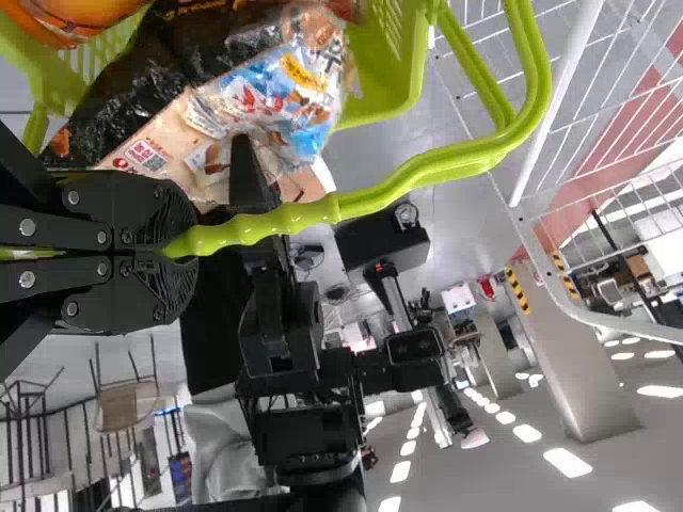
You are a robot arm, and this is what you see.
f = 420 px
1. how far is it the surface at [97, 105] to the surface at [202, 37]
Report lengths in centimeters. Reply in plain English.
Roughly 7.4 centimetres.
2. If I'm looking through this camera, how far away is the surface at [376, 202], in centimeters? Reply in plain English.
21.1 centimetres or so.
3. Depth of the surface at [200, 66] from the viewer, in centimeters? Reply in plain English.
I'd say 24.0 centimetres.
